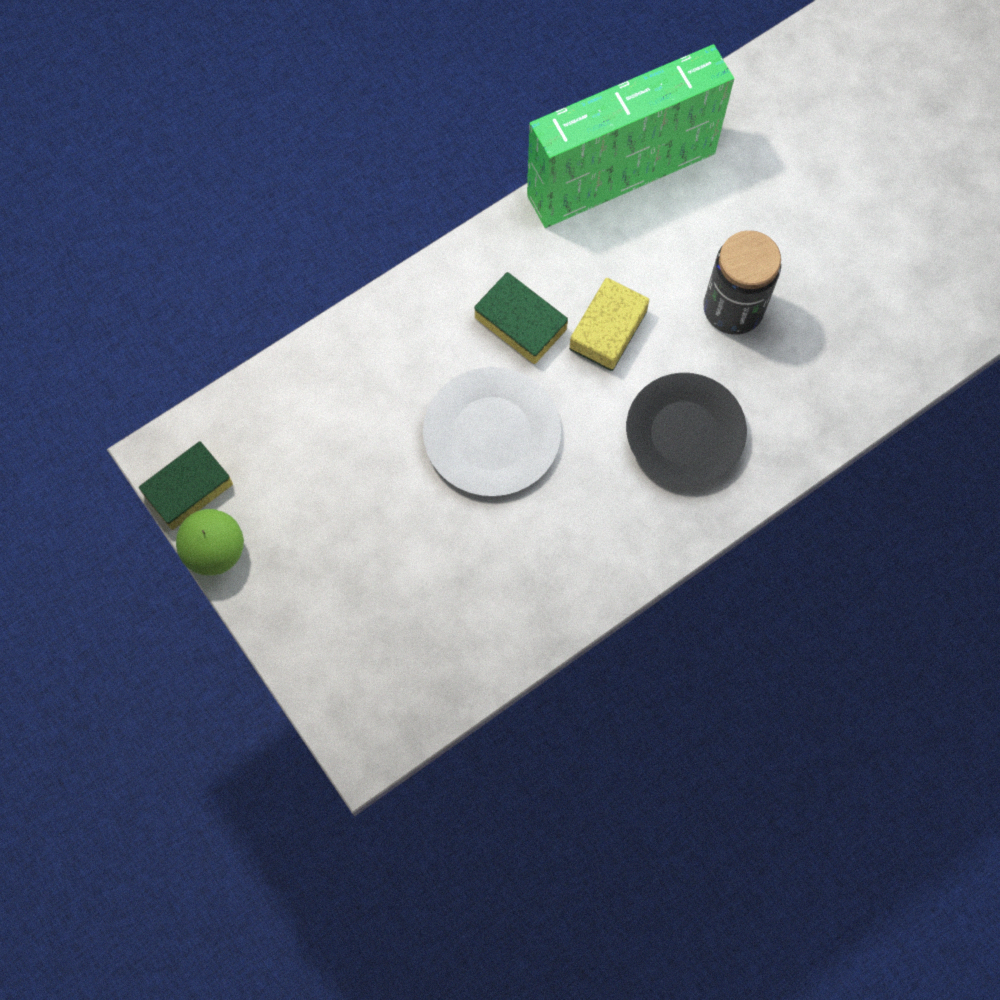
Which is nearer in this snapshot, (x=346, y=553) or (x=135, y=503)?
(x=346, y=553)

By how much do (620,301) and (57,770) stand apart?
1.389 metres

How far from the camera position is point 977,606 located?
9.226 feet

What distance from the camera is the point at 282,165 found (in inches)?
121.85

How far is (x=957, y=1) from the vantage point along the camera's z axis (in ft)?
7.224

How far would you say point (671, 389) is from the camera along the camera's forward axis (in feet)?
6.563

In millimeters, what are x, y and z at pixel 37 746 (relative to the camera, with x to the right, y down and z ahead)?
(-823, 439, 2729)

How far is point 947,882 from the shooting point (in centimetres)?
265.9

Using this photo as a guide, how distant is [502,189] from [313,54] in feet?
1.647

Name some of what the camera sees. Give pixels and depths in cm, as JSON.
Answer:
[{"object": "box", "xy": [627, 136], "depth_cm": 195.6}, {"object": "plate", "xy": [492, 431], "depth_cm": 199.0}]

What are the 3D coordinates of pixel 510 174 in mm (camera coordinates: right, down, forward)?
(21, -656, 3090)

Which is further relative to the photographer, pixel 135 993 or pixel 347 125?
pixel 347 125

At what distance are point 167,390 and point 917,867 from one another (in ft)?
5.347

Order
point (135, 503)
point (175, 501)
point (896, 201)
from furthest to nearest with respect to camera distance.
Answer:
point (135, 503) → point (896, 201) → point (175, 501)

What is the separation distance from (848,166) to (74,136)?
5.569ft

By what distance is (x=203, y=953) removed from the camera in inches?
103.12

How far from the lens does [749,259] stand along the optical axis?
6.260 ft

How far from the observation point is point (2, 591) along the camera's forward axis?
281.7cm
